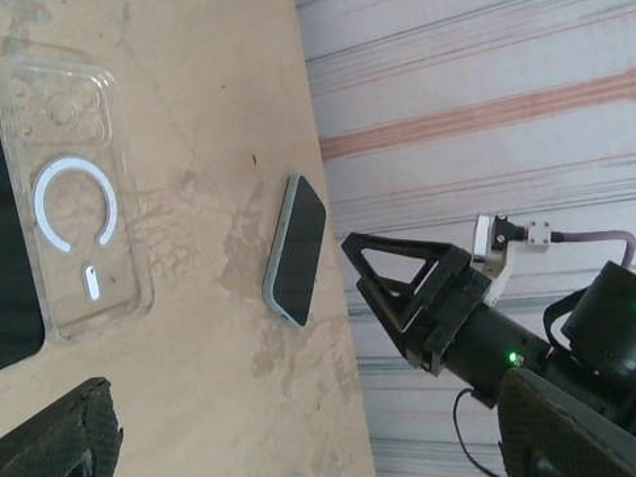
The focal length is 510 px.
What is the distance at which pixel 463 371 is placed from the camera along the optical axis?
0.366m

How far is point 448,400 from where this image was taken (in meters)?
0.673

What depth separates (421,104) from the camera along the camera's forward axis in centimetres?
62.5

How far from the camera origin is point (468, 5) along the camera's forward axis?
585 millimetres

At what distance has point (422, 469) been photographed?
27.68 inches

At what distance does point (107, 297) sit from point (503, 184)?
468mm

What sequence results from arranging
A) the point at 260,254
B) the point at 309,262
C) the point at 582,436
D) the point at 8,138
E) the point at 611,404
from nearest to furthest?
1. the point at 582,436
2. the point at 8,138
3. the point at 611,404
4. the point at 260,254
5. the point at 309,262

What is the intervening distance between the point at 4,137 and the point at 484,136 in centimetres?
50.4

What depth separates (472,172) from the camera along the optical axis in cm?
61.6

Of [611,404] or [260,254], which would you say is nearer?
[611,404]

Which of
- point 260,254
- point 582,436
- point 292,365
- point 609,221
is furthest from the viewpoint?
point 609,221

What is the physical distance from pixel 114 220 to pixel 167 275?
57 millimetres

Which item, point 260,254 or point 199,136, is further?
point 260,254

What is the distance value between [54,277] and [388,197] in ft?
1.509

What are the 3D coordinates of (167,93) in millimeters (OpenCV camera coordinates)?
(-111, -107, 370)

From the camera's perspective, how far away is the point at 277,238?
0.487 m

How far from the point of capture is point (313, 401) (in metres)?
0.523

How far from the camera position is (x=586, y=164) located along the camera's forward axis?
22.34 inches

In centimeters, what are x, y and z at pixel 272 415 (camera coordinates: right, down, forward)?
(-4.0, 15.5, 45.2)

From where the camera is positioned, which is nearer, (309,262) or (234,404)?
(234,404)

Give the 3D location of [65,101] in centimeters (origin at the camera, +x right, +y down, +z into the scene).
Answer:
(-14.7, -7.9, 28.7)

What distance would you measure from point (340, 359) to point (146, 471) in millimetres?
311

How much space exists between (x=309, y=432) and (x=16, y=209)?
361mm
